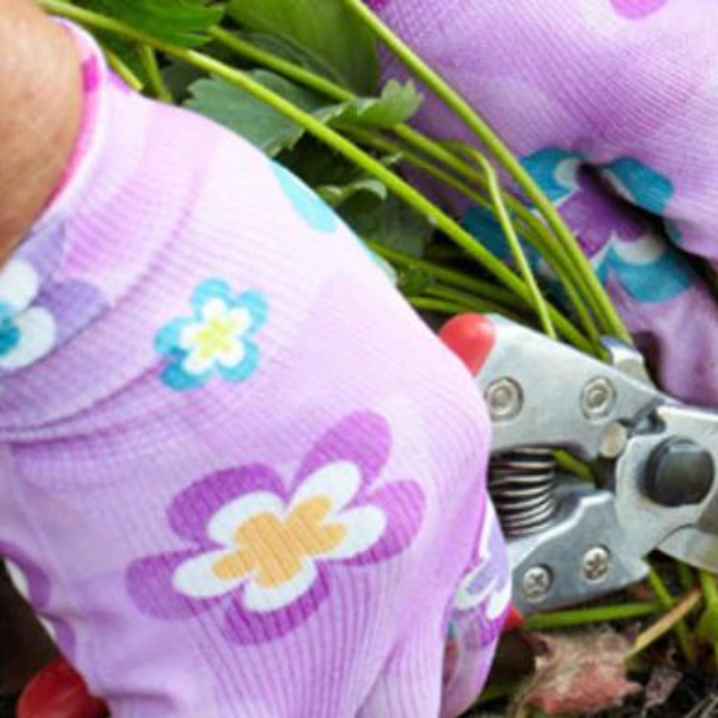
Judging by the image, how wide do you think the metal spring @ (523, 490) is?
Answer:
Looks like 1.4 cm.
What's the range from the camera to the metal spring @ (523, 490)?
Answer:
The depth is 68.4 cm.
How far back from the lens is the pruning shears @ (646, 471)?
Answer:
69.7 cm from the camera.
